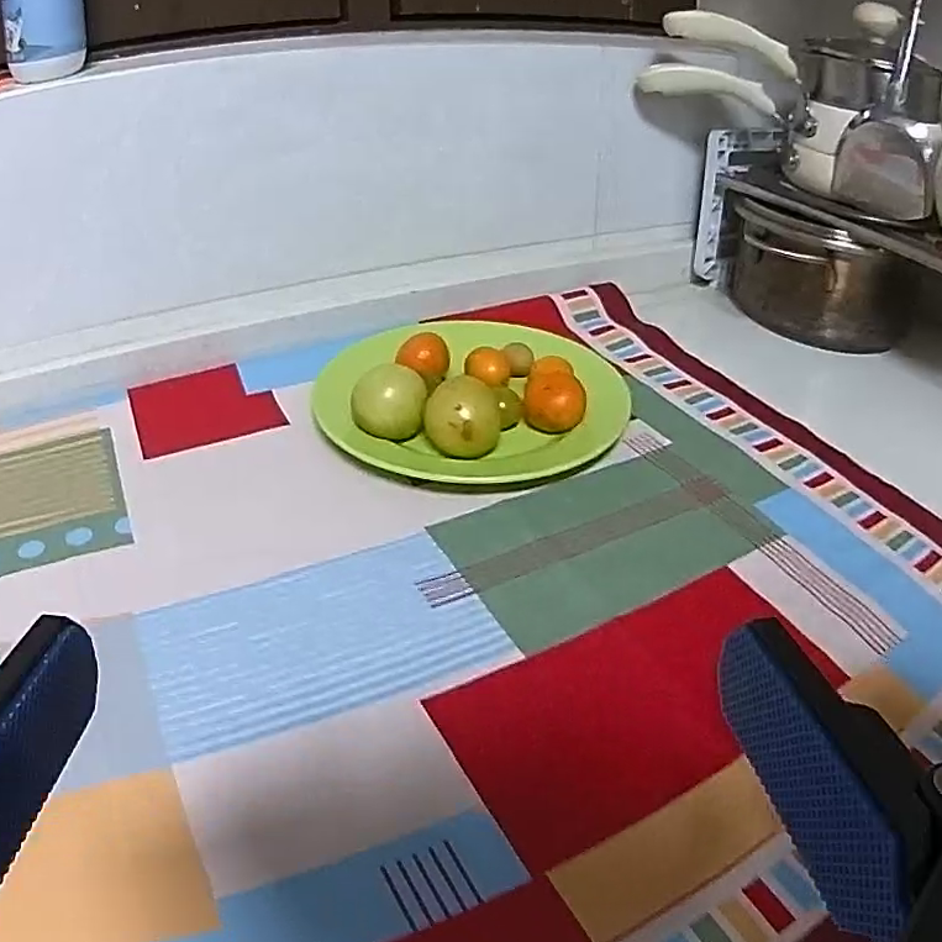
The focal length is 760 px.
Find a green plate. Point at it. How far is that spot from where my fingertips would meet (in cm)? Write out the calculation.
Where the fingertips would meet: at (406, 602), depth ~ 13.1 cm
Green plate: at (529, 456), depth ~ 47.0 cm
Ahead = object depth - fingertip depth = 47.0 - 13.1 = 33.9 cm
Right of the fingertips ~ 7.6 cm
Down from the fingertips ~ -0.3 cm
Total distance = sqrt(ahead**2 + right**2 + down**2) = sqrt(33.9**2 + 7.6**2 + (-0.3)**2) = 34.7 cm
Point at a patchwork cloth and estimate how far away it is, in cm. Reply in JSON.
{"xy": [405, 846], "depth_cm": 25.6}
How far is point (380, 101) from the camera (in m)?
0.556
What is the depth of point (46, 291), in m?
0.510
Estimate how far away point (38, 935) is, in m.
0.209
